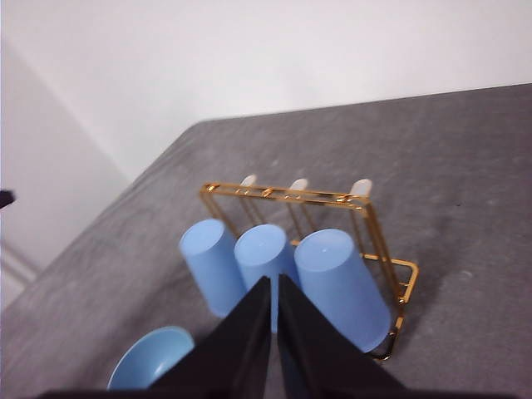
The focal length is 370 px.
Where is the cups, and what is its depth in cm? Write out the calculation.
Pixel: (337, 283)
Endpoints: (311, 234), (373, 349)
Size in the image = √((373 − 311)² + (349 − 234)²) = 131 px
True size ≈ 12.6 cm
Distance = focal length × true size / size in the image = 370 × 12.6 / 131 = 35.6 cm
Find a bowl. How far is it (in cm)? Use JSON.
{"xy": [154, 357], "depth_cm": 49.5}
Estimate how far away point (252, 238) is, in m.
0.403
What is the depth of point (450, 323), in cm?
39.9
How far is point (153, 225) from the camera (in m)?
0.807
